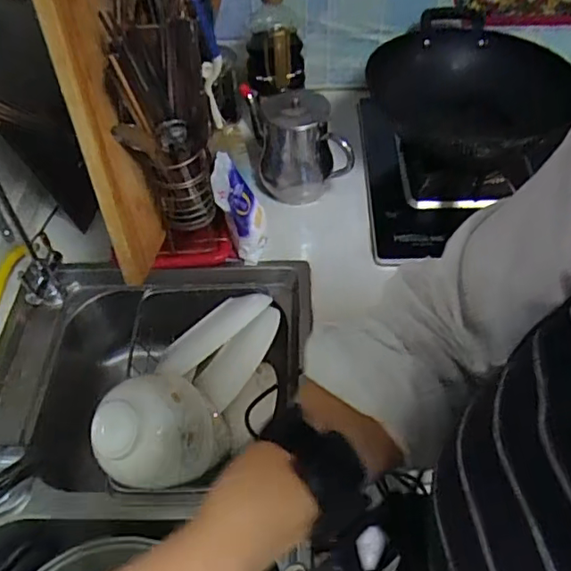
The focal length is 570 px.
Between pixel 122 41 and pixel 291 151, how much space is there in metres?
0.357

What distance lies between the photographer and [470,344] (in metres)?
0.336

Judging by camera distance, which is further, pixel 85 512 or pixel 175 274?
pixel 175 274

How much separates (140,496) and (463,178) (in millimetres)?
685

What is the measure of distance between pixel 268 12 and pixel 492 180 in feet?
1.497

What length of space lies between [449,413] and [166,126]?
415 mm

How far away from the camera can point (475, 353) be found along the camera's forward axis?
336 millimetres

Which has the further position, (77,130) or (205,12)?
(205,12)

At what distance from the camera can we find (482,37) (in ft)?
3.320

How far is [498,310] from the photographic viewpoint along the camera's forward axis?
1.046 ft

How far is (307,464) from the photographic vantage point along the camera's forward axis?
0.309m

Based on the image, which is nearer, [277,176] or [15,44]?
[15,44]

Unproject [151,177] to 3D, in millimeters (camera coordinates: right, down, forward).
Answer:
(-160, -129, 676)

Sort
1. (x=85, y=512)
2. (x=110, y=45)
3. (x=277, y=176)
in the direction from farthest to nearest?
1. (x=277, y=176)
2. (x=85, y=512)
3. (x=110, y=45)

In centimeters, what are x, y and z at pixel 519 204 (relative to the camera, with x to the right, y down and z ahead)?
(12.6, -4.3, 30.5)

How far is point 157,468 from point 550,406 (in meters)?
0.482

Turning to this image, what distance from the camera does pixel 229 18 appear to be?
3.290 feet

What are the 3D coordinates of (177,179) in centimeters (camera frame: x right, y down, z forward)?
(-12.7, -12.4, 66.7)

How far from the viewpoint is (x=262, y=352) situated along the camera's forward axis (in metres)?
0.719

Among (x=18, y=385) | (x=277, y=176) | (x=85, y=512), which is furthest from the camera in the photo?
(x=277, y=176)

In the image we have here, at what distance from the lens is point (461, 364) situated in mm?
342

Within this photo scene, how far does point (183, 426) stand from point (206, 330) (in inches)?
5.80

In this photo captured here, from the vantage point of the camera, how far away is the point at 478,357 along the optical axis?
1.102 feet
